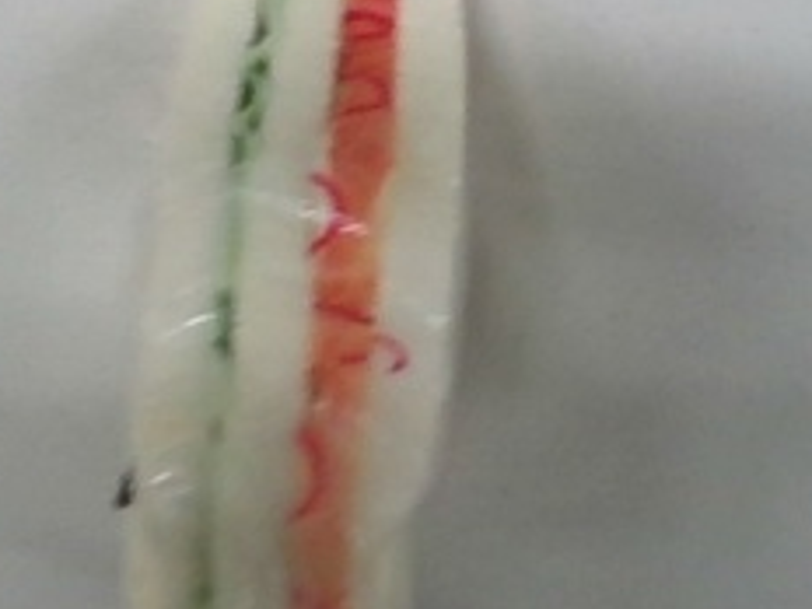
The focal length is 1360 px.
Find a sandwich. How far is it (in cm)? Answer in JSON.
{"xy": [299, 446], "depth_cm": 20.4}
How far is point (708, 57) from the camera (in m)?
0.267
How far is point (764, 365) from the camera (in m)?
0.287
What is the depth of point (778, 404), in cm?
28.9
